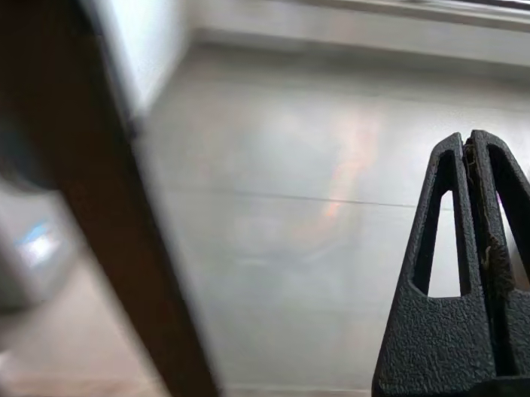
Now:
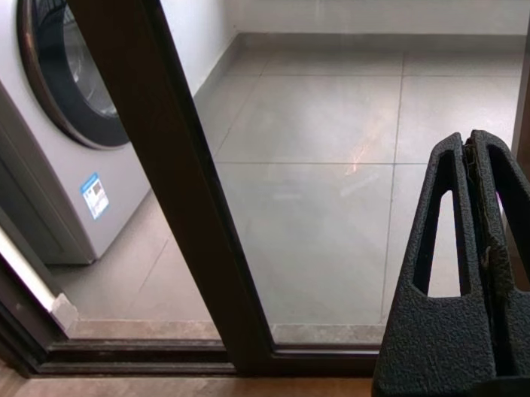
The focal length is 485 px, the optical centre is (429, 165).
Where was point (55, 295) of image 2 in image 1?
out of view
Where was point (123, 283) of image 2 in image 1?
[64, 333]
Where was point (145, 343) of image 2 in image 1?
out of view
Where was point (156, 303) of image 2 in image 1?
[102, 354]
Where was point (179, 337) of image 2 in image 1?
out of view
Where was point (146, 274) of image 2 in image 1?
[92, 320]
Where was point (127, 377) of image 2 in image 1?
out of view
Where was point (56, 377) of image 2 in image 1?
out of view
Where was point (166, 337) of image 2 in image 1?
out of view
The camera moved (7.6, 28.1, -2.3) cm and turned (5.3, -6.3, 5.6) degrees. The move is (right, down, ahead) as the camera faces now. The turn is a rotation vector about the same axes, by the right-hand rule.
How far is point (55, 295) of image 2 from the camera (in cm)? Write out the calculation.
Same point in image 1: out of view, so can't triangulate
Estimated depth ~ 103.5 cm
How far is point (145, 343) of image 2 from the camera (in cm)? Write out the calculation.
Same point in image 1: out of view, so can't triangulate
Estimated depth ~ 104.5 cm
